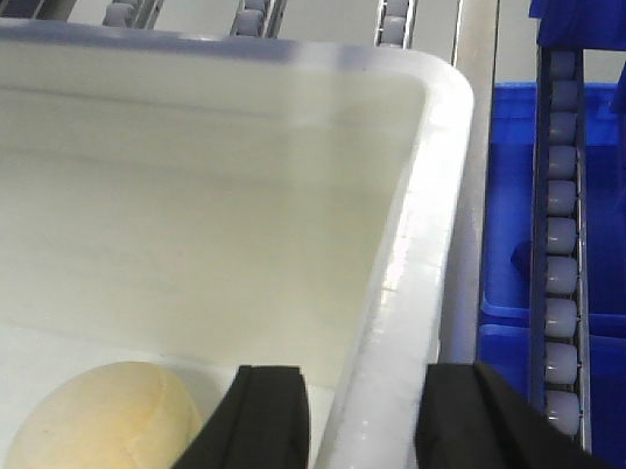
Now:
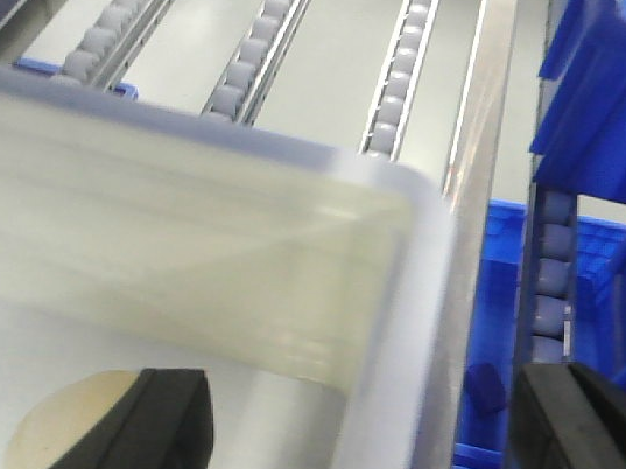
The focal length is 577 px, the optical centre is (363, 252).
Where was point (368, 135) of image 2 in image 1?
[380, 30]
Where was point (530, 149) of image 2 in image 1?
[530, 13]
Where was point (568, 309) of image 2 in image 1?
[578, 154]
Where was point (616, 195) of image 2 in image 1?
[615, 42]
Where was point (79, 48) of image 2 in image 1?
[115, 1]
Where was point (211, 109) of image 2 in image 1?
[237, 32]
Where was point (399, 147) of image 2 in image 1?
[409, 36]
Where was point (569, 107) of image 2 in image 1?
out of view
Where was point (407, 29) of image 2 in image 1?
out of view
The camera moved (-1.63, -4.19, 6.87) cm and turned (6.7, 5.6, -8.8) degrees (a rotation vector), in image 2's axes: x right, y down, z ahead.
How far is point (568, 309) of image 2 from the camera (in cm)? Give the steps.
Match in image 1: (578, 154)
Lens distortion: small
Corrected for the turn = (578, 154) rotated by (-6.7, -5.6, 8.8) degrees = (521, 252)
Parallax in y = 252 - 309 = -57 px
Pixels from centre = 252 - 252 = 0 px
Depth = (focal length * move down - pixels from centre * move ahead) / parallax = (577 * (-4.19) - 0 * 6.87) / (-57) = (-2417.63 - 0) / (-57) = -2417.63 / (-57) = 42.4 cm
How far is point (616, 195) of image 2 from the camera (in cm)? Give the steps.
Match in image 1: (615, 42)
Lens distortion: small
Corrected for the turn = (615, 42) rotated by (-6.7, -5.6, 8.8) degrees = (566, 155)
Parallax in x = 566 - 616 = -50 px
Pixels from centre = 566 - 363 = 203 px
Depth = (focal length * move right - pixels from centre * move ahead) / parallax = (577 * (-1.63) - 203 * 6.87) / (-50) = (-940.51 - 1394.61) / (-50) = -2335.12 / (-50) = 46.7 cm
